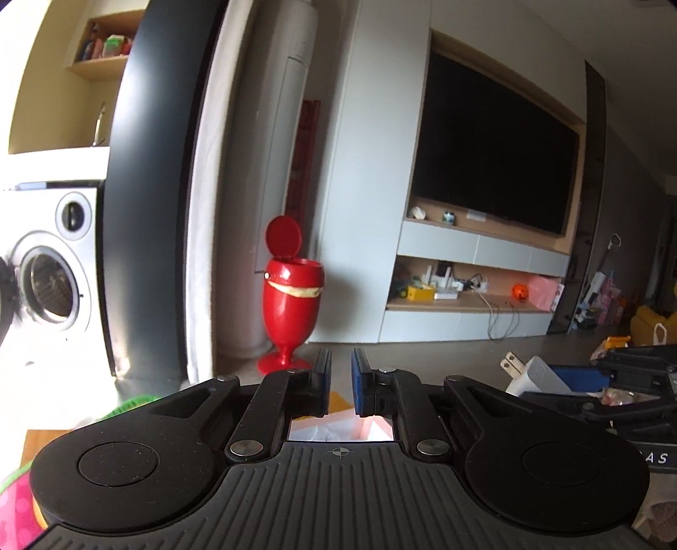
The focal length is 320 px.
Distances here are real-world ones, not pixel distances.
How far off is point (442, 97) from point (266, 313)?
1.560m

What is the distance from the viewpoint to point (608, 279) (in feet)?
8.855

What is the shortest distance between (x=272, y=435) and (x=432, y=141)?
1.889 metres

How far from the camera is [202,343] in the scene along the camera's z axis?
114.2 cm

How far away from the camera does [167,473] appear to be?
0.146 feet

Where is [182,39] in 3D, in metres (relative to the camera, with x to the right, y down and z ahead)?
(-0.571, -0.864, 0.786)

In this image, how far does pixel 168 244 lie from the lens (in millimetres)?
1004

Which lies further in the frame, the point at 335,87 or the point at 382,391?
the point at 335,87

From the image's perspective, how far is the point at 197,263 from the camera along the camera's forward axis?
3.447ft

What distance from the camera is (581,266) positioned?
239.0 cm

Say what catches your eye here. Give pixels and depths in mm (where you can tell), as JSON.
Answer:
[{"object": "charger", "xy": [535, 377]}, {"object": "red bin", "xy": [292, 296], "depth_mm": 1194}]

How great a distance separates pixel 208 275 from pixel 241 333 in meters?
0.428

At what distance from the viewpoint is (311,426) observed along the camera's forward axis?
356mm

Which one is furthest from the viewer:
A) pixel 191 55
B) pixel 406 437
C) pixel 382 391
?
pixel 191 55

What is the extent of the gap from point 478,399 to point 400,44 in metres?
1.891

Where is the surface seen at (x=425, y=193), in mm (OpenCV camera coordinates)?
(492, -502, 1767)

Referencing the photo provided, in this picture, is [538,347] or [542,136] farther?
[538,347]

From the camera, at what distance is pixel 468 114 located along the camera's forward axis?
1.683 metres
